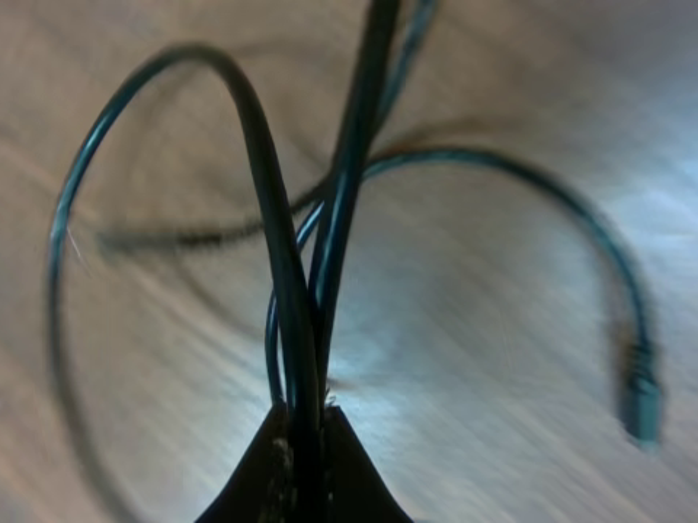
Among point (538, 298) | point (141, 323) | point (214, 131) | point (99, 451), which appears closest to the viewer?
point (538, 298)

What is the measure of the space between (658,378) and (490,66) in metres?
0.12

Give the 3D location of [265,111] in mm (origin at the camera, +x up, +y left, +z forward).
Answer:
(58, 32, 180)

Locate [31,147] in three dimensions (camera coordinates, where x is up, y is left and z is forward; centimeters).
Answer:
(5.6, 15.6, 22.0)

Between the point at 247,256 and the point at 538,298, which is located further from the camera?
the point at 247,256

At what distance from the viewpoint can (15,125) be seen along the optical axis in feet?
0.72

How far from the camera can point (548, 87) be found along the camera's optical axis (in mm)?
151

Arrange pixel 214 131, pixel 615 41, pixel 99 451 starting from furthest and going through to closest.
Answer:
pixel 99 451, pixel 214 131, pixel 615 41

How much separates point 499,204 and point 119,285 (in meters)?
0.17

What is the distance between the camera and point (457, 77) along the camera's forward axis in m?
0.16

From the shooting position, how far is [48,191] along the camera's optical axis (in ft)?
0.73

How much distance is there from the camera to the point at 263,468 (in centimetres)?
6.6

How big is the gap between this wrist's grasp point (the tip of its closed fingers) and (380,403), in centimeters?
10.4

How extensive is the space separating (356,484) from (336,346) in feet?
0.43

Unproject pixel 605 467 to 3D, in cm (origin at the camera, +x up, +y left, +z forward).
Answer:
(-7.3, -9.1, 17.3)

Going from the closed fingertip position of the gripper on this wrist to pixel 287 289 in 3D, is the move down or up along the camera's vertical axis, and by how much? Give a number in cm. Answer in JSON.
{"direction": "up", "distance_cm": 2.8}

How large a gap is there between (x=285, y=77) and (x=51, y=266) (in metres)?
0.16

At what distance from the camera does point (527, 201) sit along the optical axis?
0.526 ft

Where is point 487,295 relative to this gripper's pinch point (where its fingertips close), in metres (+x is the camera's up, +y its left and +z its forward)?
(0.022, -0.057, 0.077)

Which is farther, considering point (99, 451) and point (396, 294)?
point (99, 451)

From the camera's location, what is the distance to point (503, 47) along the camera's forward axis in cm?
15.2

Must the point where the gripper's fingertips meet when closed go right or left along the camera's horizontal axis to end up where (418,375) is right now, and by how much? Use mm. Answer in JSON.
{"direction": "right", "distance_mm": 35}

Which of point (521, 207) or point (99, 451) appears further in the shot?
point (99, 451)

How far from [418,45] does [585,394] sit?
0.13 metres

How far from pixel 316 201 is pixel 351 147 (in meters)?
0.03

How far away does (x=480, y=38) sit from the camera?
0.502 feet

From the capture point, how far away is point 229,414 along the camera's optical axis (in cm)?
22.0
